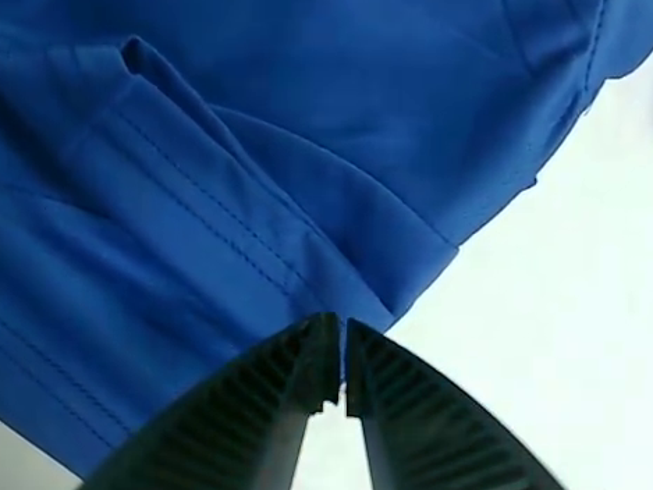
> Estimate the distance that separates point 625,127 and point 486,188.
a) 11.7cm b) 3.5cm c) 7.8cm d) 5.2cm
d)
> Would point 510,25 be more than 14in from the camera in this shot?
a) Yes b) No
b)
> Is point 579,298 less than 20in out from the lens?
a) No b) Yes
b)
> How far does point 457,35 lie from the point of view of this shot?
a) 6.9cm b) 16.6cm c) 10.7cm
b)
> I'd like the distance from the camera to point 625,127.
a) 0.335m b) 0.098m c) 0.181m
c)
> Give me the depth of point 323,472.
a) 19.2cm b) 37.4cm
a)
